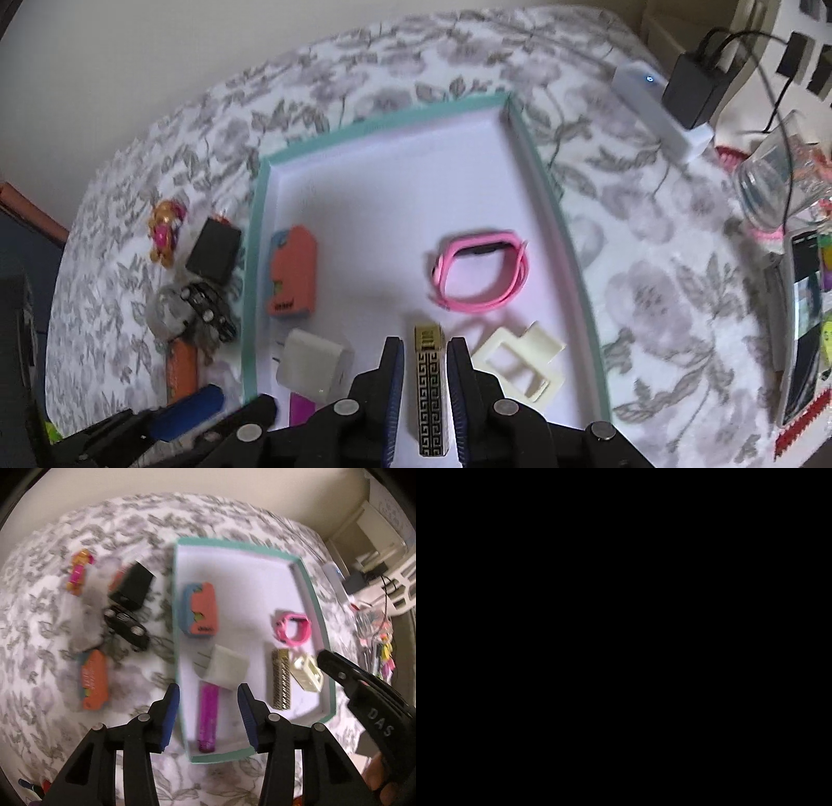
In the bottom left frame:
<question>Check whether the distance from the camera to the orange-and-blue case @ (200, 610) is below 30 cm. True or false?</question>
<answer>True.</answer>
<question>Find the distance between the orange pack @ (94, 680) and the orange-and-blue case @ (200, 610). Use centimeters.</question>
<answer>14.8 cm.</answer>
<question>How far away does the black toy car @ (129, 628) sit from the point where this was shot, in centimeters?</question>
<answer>15.3 cm.</answer>
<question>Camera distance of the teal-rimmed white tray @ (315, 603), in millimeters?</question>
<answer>221 mm.</answer>
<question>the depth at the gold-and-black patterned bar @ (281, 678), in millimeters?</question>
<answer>183 mm.</answer>
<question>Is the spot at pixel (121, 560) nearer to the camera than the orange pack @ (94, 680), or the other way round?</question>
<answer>The orange pack @ (94, 680).</answer>
